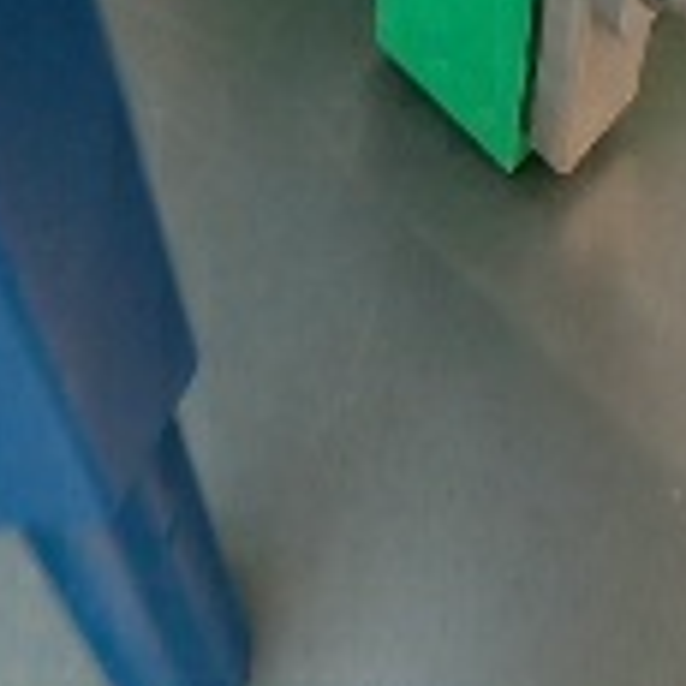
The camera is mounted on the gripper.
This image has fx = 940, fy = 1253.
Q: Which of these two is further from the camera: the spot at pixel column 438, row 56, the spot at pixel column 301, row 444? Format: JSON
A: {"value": "spot at pixel column 438, row 56"}
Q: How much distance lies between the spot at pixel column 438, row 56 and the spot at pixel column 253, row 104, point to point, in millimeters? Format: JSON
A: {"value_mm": 32}
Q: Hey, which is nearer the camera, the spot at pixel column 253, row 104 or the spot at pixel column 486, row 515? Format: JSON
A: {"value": "spot at pixel column 486, row 515"}
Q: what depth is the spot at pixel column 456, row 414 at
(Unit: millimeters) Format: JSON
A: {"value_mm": 125}
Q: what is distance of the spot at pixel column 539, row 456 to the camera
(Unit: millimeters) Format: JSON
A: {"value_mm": 121}
